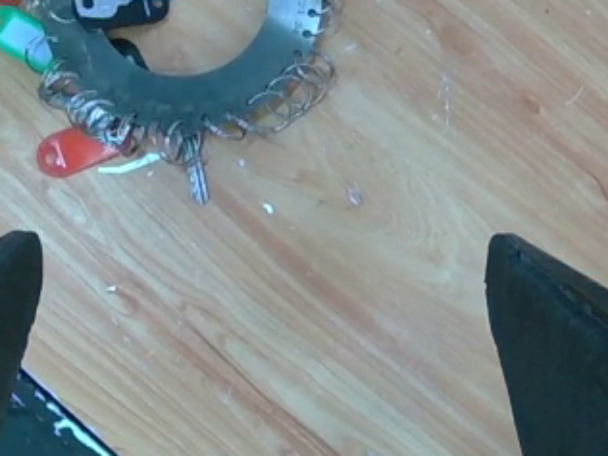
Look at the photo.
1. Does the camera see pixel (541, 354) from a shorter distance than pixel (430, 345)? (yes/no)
yes
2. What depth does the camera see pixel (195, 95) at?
roughly 36.9cm
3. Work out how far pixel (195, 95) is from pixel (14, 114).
roughly 9.4cm
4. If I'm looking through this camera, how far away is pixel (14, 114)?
roughly 37.4cm
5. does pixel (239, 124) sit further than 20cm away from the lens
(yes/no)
yes
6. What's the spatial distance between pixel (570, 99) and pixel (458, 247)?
roughly 9.3cm
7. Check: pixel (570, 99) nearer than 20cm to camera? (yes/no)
no
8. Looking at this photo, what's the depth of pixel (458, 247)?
roughly 37.0cm
